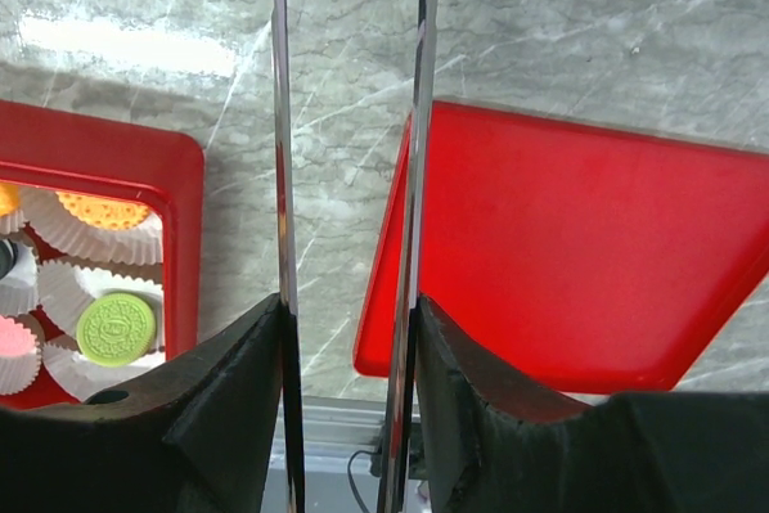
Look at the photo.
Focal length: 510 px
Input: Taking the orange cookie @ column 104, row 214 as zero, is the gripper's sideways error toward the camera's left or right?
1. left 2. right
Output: 2.
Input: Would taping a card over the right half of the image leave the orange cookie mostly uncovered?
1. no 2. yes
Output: 2.
